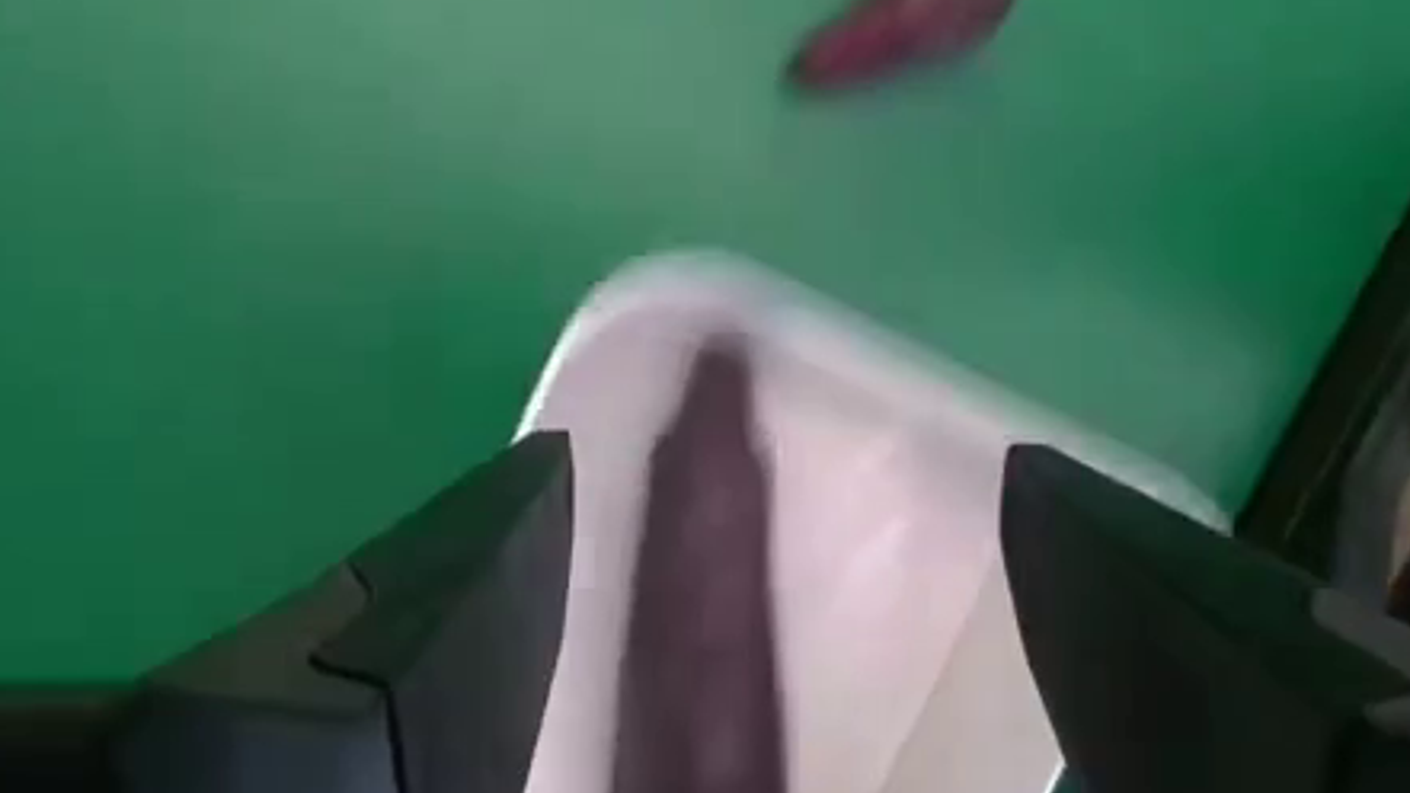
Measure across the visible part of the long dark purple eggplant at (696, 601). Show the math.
True span: about 3.6 cm
Edge pixels: (631, 601), (772, 601)
Span in pixels = 772 - 631 = 141 px
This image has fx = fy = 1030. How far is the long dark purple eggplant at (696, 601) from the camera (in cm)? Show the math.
Distance = focal length * true span / span in pixels = 1030 * 3.6 / 141 = 26.3 cm
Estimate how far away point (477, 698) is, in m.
0.073
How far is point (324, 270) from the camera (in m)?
0.247
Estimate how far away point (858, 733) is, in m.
0.267
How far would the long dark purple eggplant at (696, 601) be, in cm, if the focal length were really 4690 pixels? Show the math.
Distance = focal length * true span / span in pixels = 4690 * 3.6 / 141 = 119.7 cm
